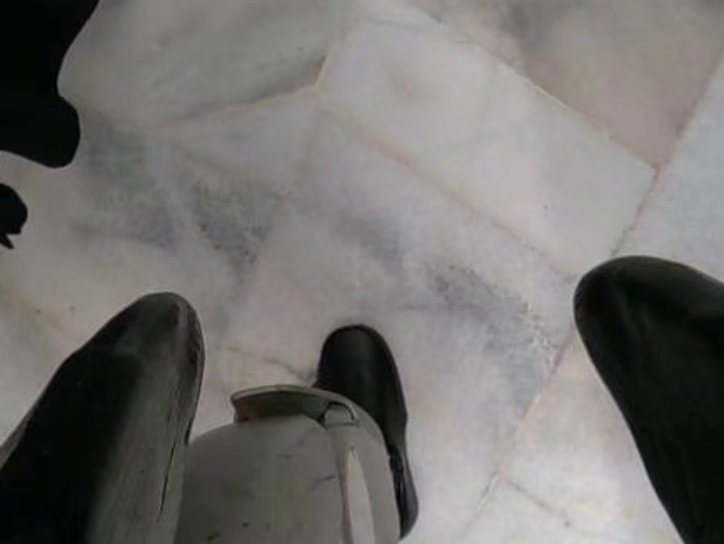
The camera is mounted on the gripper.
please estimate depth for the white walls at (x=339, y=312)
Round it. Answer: not in frame
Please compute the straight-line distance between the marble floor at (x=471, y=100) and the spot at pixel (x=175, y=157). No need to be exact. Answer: 286 millimeters
